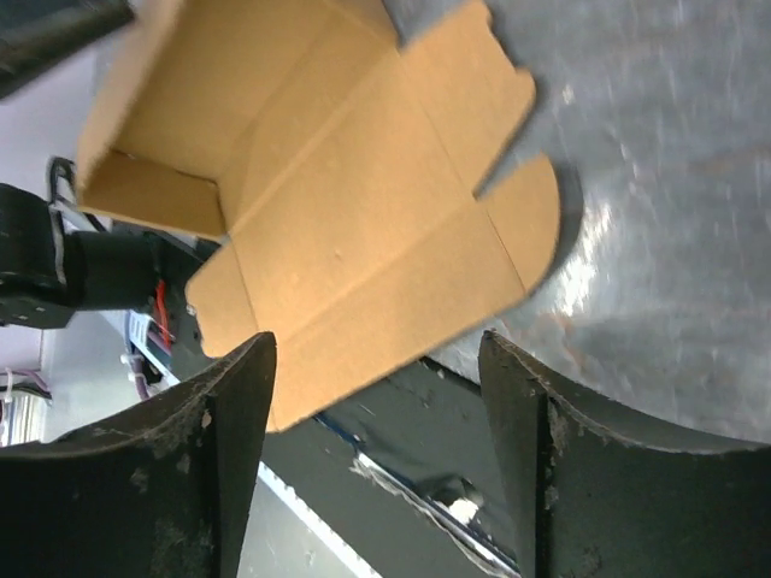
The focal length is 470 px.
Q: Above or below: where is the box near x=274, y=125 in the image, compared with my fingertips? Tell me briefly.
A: The box near x=274, y=125 appears above the fingertips in the image.
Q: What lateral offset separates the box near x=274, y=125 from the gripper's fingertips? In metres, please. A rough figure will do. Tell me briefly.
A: Roughly 0.07 meters left.
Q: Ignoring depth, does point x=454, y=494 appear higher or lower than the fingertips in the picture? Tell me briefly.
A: Point x=454, y=494 is lower in the picture.
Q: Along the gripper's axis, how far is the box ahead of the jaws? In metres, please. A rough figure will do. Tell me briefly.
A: 0.20 meters more.
